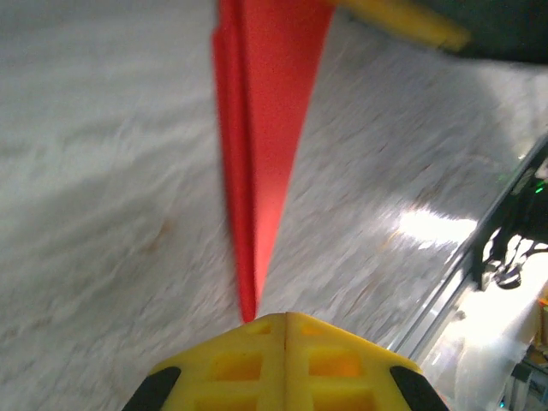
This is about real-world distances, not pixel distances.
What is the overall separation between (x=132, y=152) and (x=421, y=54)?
0.145m

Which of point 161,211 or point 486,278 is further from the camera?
point 486,278

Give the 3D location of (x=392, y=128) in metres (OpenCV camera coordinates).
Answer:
(0.056, -0.038, 0.163)

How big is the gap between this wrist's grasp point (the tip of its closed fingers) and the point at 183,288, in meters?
0.037

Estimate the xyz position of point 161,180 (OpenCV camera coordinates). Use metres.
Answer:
(-0.033, -0.007, 0.094)

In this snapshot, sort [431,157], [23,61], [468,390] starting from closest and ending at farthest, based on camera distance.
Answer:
[23,61] < [431,157] < [468,390]

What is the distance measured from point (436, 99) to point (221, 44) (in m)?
0.136

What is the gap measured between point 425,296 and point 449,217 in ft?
0.204

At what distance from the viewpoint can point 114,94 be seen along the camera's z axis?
0.081 metres

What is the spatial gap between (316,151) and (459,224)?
0.180 meters

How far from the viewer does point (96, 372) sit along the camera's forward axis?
97mm

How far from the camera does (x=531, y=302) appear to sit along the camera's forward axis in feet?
1.860

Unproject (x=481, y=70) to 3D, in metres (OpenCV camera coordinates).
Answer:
(0.129, -0.086, 0.211)

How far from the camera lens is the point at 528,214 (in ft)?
1.044

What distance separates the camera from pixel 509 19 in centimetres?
7.7

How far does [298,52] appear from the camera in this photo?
11.3cm

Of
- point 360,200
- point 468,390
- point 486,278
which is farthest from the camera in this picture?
point 468,390

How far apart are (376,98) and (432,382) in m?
0.297

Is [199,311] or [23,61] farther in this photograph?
[199,311]

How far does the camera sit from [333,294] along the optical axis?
0.167m

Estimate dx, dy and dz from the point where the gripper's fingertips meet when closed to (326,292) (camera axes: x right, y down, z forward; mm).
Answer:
(22, 7, 70)

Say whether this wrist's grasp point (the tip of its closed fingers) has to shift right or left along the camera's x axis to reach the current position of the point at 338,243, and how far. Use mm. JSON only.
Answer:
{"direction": "right", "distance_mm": 27}

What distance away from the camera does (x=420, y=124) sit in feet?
0.588

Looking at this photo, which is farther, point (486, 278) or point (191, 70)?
point (486, 278)

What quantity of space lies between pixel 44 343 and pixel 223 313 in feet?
0.181

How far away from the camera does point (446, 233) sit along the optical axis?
0.802ft

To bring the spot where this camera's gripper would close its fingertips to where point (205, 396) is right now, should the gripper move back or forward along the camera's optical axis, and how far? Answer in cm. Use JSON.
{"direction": "back", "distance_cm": 3.5}
